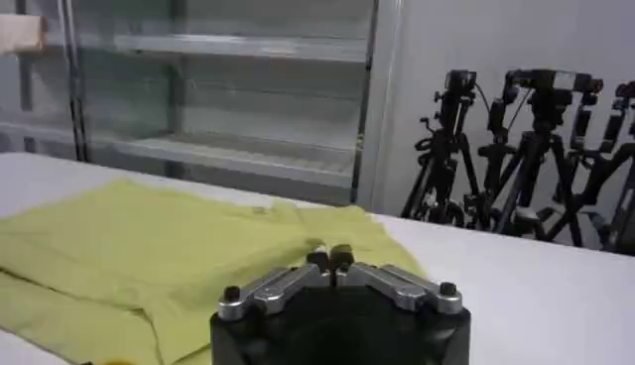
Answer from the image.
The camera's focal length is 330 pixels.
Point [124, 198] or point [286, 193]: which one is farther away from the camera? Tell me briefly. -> Point [286, 193], I'd say.
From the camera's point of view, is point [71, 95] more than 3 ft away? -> Yes.
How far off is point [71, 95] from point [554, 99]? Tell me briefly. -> Around 4.9 ft, point to point.
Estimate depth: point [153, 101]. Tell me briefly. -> 4.5 ft or so.
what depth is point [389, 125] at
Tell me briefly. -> The depth is 4.7 ft.
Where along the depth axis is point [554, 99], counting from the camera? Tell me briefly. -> Its depth is about 3.0 ft.
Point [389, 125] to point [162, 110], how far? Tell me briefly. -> approx 3.3 ft
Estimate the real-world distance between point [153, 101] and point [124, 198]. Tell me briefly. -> approx 3.4 ft
